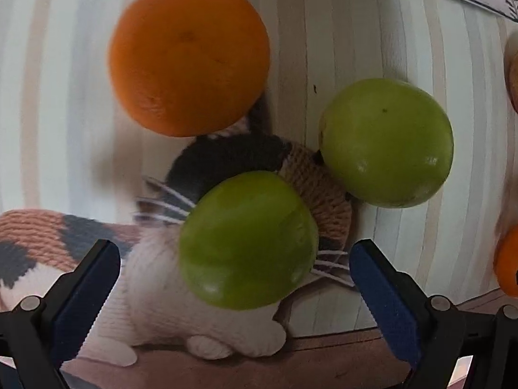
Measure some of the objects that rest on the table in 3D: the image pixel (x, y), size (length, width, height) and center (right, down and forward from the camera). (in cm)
green apple: [390, 143]; [5.1, 4.7, 4.9]; [4.9, -2.1, 11.6] cm

